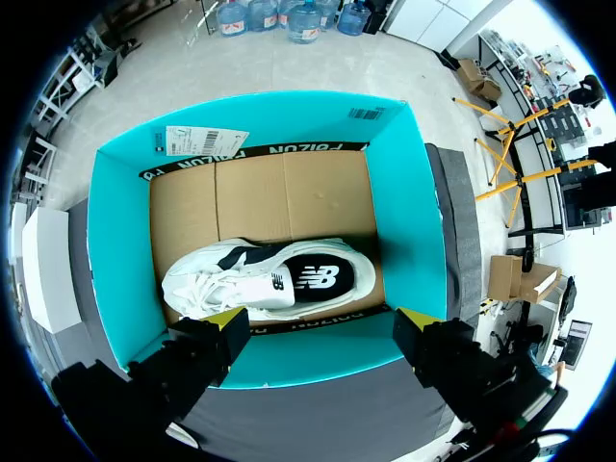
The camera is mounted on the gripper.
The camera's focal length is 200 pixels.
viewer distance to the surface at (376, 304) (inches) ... 12.6
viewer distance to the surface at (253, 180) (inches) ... 11.7
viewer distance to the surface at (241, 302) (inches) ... 8.4
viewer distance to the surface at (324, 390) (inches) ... 12.1
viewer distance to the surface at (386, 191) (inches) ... 11.0
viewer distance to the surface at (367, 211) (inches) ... 12.8
